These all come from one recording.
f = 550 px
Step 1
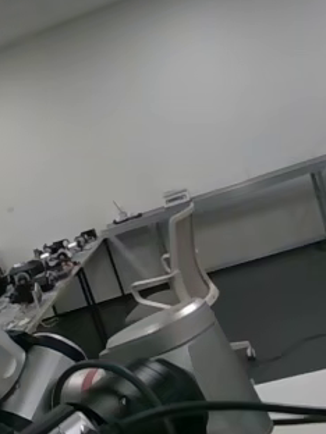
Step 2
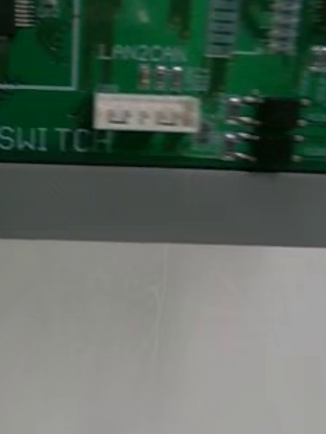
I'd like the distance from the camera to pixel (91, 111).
7 cm
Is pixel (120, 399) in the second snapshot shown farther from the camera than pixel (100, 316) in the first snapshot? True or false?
False
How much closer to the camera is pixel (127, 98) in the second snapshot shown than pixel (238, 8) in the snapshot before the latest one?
485 cm
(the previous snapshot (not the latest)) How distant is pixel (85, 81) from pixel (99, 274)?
177 cm
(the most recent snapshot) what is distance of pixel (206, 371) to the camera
23 cm
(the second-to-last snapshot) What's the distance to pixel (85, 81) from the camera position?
504 cm
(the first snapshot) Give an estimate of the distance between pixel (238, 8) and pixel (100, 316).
286 cm
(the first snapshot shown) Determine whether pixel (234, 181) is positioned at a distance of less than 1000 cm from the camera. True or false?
True
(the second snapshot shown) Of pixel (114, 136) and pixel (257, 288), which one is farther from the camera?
Pixel (257, 288)
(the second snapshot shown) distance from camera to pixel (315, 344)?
23 cm
